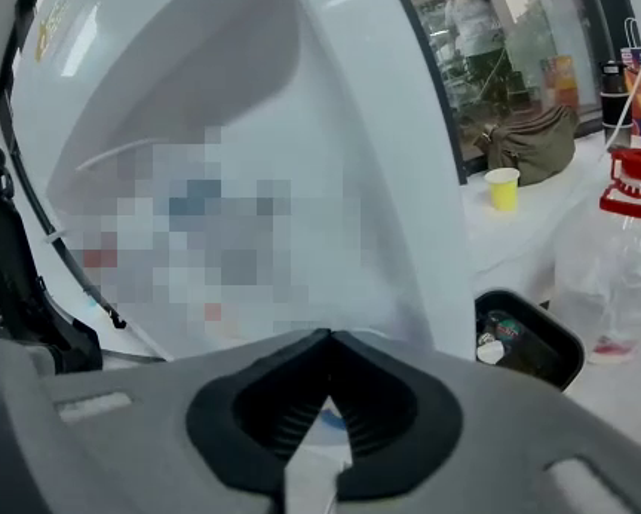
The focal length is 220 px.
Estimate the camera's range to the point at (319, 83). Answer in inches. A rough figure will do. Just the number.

3

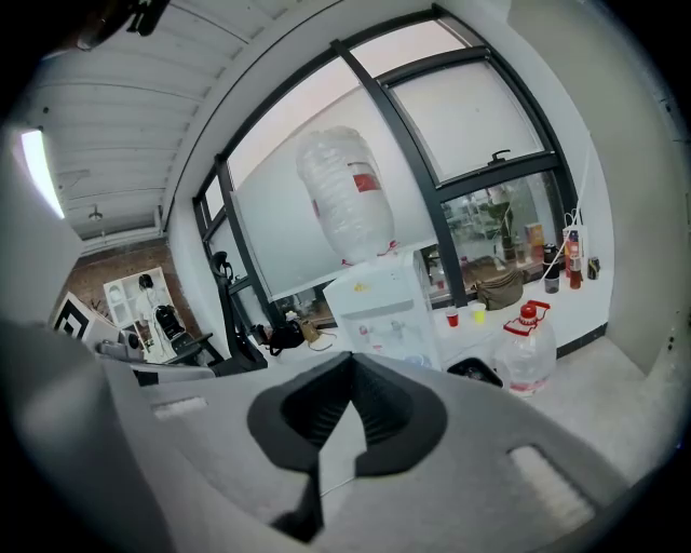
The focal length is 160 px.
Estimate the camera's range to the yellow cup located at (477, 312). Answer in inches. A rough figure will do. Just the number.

26

